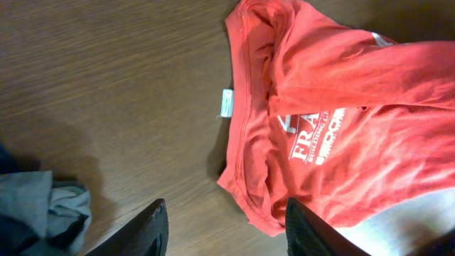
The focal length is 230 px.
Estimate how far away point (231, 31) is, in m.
0.27
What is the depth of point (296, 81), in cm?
28.8
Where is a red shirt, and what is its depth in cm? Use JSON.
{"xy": [352, 157], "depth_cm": 33.3}
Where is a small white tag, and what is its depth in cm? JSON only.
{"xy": [228, 92], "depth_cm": 28.7}
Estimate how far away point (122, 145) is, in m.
0.27
